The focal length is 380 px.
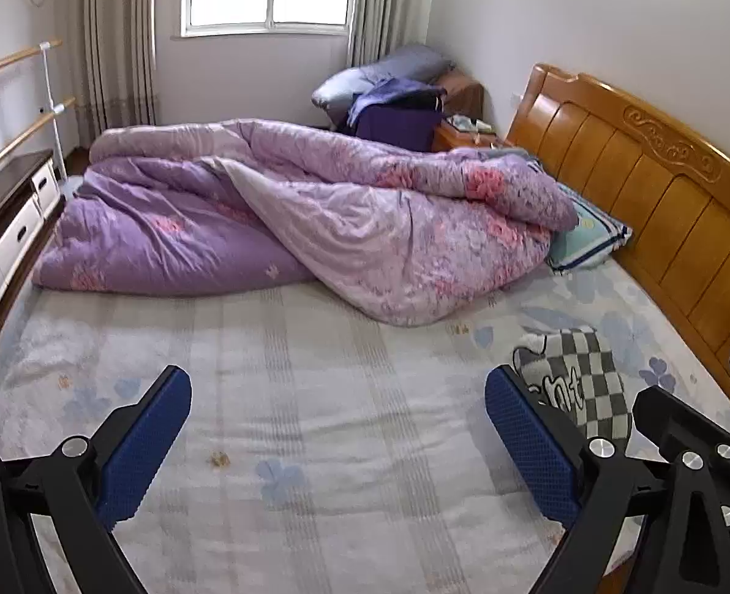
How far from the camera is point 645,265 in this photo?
1.103m

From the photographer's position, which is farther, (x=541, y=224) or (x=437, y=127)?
(x=437, y=127)

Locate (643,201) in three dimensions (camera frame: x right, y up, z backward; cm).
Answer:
(104.9, 32.0, -108.3)

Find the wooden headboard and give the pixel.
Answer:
(675, 224)

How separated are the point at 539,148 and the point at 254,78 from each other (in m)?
2.277

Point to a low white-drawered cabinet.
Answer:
(1, 261)

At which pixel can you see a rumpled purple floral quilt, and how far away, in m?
[313, 218], 0.923 m

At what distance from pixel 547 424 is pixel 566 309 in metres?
1.085

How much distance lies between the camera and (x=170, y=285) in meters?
0.824

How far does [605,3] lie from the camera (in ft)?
3.388

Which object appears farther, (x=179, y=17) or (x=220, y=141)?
(x=179, y=17)

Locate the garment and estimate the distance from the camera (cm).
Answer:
(577, 390), 62.1 cm

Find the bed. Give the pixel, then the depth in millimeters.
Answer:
(326,543), 516 millimeters

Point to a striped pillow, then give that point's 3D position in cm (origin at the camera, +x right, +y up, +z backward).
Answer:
(583, 236), at (79.0, 19.7, -117.7)

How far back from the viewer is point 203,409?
655 millimetres

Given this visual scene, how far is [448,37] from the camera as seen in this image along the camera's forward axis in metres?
2.395

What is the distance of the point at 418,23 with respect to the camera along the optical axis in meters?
2.604

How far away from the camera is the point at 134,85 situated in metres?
2.215

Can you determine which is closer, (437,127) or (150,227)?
(150,227)

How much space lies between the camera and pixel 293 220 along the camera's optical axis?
919mm

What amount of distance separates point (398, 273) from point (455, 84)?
189.8cm

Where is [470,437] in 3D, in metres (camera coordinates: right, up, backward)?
(0.211, -0.282, -0.695)

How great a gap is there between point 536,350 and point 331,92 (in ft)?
7.486
